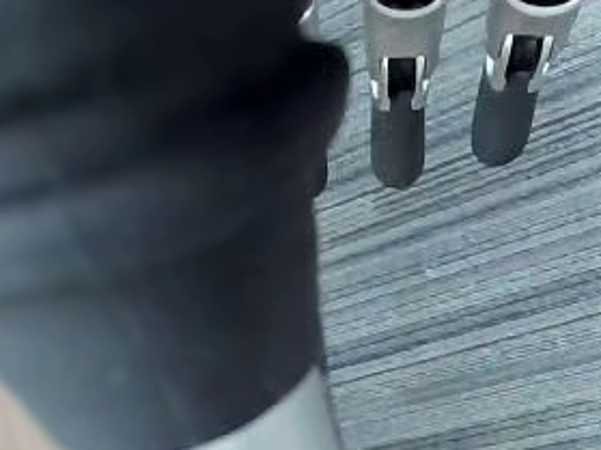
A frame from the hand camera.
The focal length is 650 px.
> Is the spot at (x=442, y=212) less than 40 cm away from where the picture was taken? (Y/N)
N
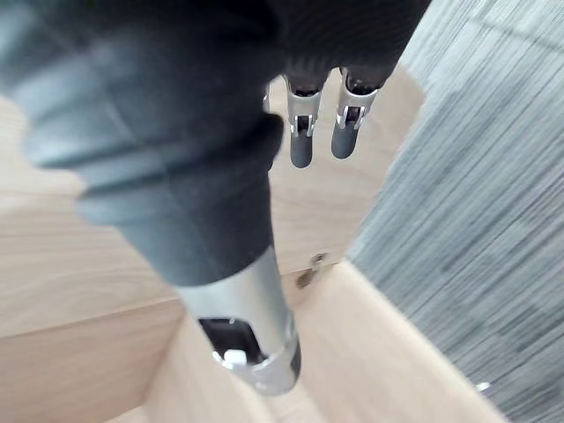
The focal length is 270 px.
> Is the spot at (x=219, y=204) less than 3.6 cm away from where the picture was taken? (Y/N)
N
